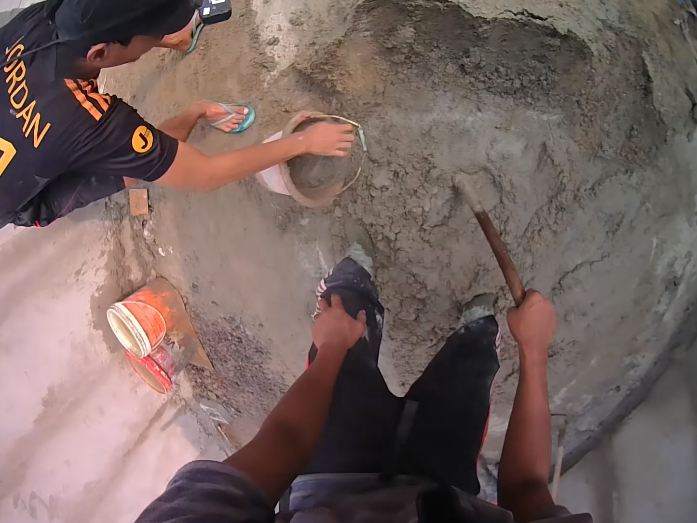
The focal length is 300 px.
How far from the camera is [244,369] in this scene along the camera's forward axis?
153.3 centimetres

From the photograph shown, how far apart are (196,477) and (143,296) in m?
1.31

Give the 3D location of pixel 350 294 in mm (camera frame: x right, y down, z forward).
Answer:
(4, 77, 694)

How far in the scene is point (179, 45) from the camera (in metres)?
0.73

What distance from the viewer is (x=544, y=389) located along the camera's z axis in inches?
13.68

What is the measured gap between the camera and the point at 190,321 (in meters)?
1.41

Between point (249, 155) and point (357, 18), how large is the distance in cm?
47.6

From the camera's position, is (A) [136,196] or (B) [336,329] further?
(A) [136,196]

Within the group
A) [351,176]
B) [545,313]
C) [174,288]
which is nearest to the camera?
[545,313]

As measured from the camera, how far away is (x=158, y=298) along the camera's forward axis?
121.0 cm

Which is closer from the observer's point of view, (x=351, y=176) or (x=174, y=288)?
(x=351, y=176)

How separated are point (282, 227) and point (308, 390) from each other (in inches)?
27.89

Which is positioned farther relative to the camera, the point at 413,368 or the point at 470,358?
the point at 413,368

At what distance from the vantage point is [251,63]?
2.627 feet

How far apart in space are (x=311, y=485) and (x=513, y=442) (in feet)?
1.10

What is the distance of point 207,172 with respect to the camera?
1.705ft

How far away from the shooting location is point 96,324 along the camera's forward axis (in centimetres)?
102.2

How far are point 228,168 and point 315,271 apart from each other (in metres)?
0.60

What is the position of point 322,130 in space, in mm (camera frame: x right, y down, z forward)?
(-60, -316, 665)

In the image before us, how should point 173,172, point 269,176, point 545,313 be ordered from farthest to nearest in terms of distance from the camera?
point 269,176, point 173,172, point 545,313

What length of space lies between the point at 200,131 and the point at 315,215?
1.829ft

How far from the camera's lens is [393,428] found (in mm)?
476

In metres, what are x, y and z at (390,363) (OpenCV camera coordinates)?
(0.176, 0.421, 1.182)
